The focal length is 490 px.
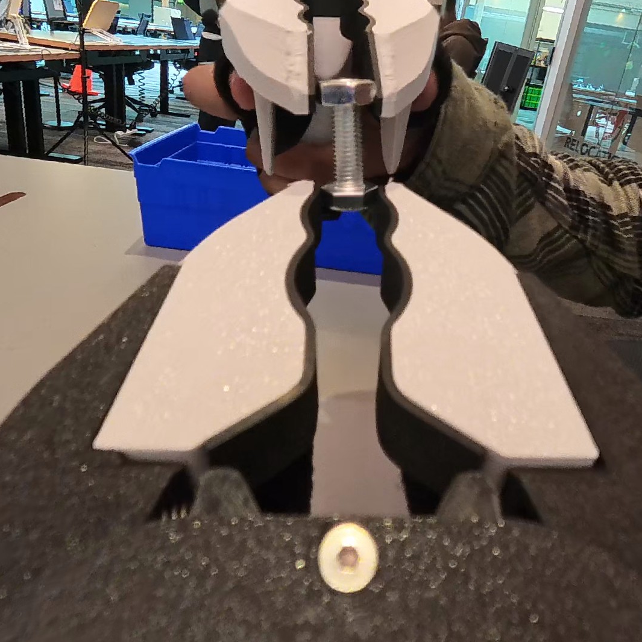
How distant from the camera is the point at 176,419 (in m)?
0.072

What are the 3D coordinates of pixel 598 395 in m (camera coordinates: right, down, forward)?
(0.041, 0.010, 0.072)

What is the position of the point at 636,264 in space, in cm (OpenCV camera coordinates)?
(25.0, -4.5, 36.5)

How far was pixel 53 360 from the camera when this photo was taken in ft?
1.183

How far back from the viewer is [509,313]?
0.277 feet

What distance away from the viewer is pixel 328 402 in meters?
0.351

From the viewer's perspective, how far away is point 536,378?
0.075m

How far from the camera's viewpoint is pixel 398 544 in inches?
2.20

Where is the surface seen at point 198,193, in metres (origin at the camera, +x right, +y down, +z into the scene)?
(-0.123, -0.131, 0.486)

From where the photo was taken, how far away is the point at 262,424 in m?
0.071

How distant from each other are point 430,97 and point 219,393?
7.67 inches

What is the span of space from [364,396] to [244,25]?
27.6 cm

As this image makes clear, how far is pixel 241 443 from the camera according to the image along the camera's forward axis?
71 millimetres

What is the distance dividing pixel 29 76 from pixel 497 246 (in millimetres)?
2977

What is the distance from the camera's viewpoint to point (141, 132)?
409.7cm
